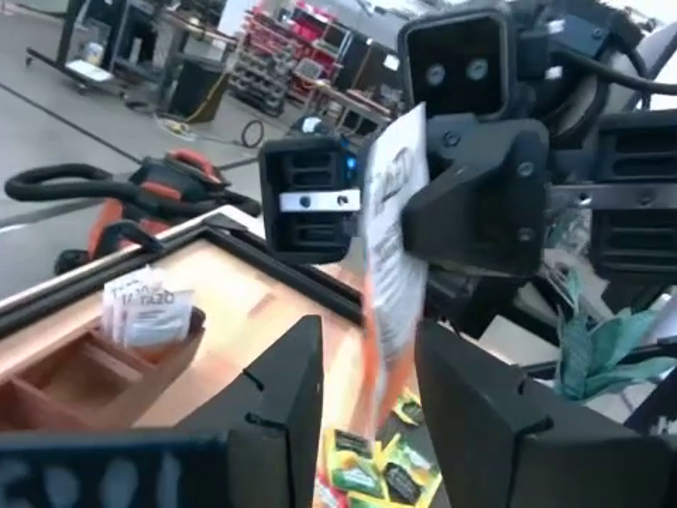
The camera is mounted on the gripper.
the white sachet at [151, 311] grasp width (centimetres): 5.8
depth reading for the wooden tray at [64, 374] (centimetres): 38.4
